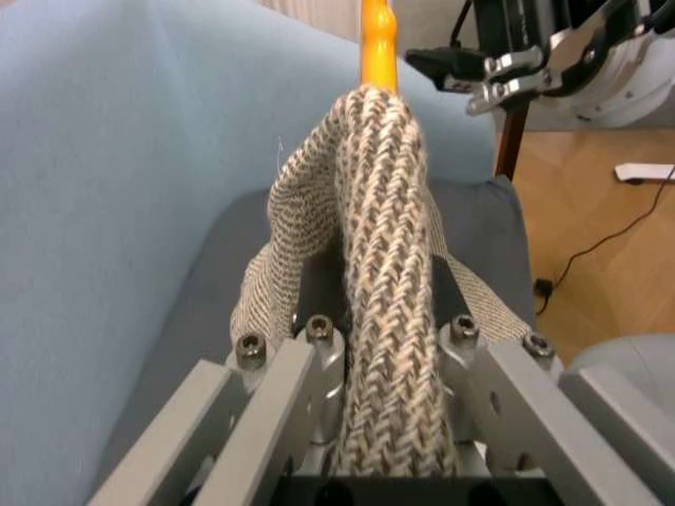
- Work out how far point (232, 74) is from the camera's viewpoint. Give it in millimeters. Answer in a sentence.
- The distance from the camera to point (232, 74) is 630 mm.
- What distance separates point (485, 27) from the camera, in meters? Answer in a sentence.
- From the viewpoint of this photo, point (485, 27) is 0.258 m away.
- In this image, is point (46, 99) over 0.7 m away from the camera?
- No
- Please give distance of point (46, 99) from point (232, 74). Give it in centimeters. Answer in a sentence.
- Point (46, 99) and point (232, 74) sit about 28.2 cm from each other.
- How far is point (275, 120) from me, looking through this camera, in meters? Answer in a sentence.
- The estimated depth of point (275, 120) from the camera is 0.669 m.
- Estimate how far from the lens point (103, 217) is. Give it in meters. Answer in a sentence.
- The range from the camera to point (103, 217) is 0.516 m.
